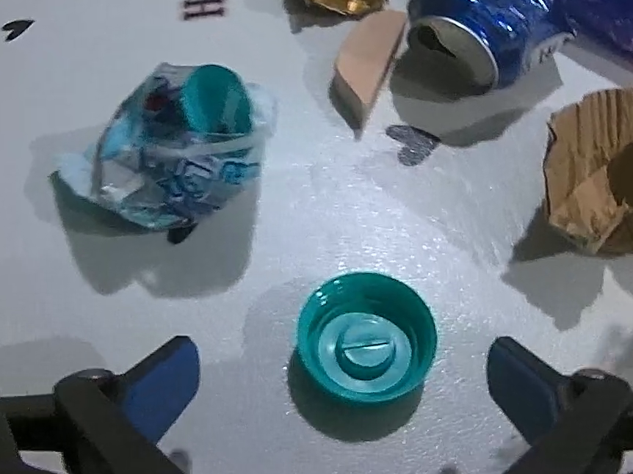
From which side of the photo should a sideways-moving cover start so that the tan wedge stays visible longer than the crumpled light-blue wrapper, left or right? left
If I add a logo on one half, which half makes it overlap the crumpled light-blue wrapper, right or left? left
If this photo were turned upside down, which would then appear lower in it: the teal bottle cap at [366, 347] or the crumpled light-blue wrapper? the crumpled light-blue wrapper
